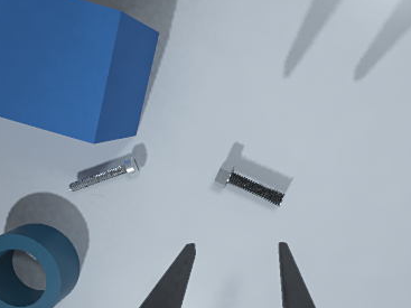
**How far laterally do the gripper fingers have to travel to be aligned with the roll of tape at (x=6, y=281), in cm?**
Left 13.2 centimetres

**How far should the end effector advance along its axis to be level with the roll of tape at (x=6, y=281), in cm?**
6.0 centimetres

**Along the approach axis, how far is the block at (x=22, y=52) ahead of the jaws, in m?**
0.035 metres

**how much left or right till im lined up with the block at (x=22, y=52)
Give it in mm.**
Left 88 millimetres

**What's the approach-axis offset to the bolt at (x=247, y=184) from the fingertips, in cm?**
5.8 centimetres

